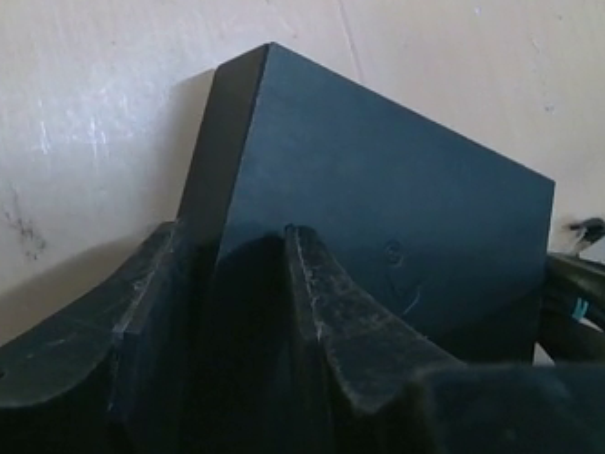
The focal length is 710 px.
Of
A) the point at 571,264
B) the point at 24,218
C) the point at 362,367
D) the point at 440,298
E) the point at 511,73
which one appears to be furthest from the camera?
the point at 511,73

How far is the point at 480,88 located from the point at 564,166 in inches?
1.80

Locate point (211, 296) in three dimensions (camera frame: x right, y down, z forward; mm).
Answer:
(-18, 14, 141)

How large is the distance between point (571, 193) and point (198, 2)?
0.482ft

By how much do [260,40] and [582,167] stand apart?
13.3cm

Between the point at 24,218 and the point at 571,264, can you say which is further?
the point at 571,264

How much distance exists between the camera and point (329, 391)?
74 millimetres

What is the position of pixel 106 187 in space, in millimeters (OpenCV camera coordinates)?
(-43, -9, 154)

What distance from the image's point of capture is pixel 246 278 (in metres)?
0.145

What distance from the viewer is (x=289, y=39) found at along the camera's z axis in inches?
7.19

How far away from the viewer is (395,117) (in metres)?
0.167

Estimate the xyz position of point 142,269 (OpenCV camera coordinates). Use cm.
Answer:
(-2.6, 0.7, 11.5)

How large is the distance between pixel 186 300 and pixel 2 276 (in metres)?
0.037

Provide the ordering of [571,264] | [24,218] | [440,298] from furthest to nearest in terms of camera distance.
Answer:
[571,264]
[440,298]
[24,218]

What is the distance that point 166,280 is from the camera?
11.9cm

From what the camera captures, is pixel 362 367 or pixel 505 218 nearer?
pixel 362 367

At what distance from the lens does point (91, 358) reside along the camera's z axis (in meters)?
0.081

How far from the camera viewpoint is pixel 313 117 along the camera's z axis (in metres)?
0.154

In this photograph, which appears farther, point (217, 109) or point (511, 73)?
point (511, 73)

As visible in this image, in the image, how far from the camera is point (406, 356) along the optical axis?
0.082 metres

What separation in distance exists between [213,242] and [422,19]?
0.353ft

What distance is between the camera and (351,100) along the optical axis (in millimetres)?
160
